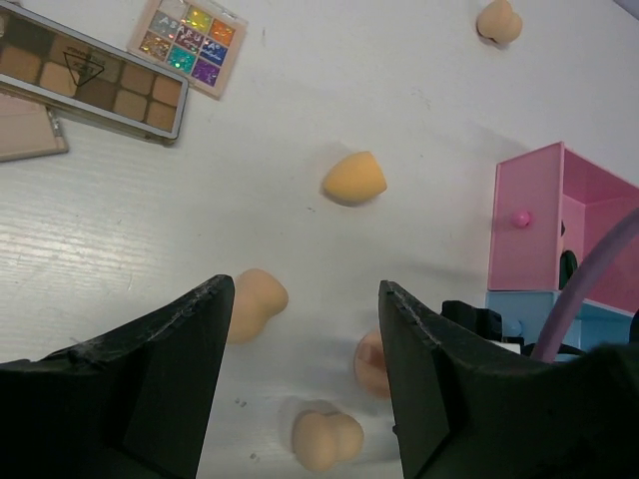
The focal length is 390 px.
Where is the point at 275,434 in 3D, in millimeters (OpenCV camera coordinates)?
(-34, 145, 296)

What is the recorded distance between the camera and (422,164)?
39.5 cm

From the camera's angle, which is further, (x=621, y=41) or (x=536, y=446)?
(x=621, y=41)

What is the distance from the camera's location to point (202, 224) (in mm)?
289

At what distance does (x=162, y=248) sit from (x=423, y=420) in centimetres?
23.5

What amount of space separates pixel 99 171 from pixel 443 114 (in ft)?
1.095

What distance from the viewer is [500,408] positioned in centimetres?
5.0

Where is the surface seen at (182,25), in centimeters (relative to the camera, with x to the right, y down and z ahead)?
(-10.4, -16.6, 29.6)

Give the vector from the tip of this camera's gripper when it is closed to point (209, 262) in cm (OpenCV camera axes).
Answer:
(-7.5, -0.2, 13.8)

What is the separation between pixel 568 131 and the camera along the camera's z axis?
0.525 meters

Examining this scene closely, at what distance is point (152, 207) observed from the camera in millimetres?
274

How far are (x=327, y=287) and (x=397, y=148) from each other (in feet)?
0.515

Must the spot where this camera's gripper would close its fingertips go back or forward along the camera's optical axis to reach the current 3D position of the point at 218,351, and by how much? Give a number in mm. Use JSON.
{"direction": "back", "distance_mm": 19}

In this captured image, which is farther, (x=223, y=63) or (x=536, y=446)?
(x=223, y=63)

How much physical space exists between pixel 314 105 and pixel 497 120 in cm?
24.3

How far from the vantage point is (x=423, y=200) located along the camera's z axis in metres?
0.391

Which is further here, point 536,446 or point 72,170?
point 72,170

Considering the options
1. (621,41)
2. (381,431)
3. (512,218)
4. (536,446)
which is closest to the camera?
(536,446)

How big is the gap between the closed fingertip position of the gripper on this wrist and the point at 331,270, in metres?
0.185

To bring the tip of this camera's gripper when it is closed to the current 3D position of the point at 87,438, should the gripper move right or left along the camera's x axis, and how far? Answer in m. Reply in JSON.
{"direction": "left", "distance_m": 0.031}

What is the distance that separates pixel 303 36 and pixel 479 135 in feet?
0.739

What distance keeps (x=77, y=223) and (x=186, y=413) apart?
7.97 inches

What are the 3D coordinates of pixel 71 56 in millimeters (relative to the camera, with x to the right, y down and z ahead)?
(-159, -120, 248)

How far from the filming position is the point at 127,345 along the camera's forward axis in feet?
0.266

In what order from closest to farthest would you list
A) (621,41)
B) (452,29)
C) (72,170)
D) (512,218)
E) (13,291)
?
(13,291) → (72,170) → (512,218) → (452,29) → (621,41)

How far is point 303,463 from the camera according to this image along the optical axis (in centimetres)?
28.5

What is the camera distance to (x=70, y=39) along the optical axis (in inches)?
9.78
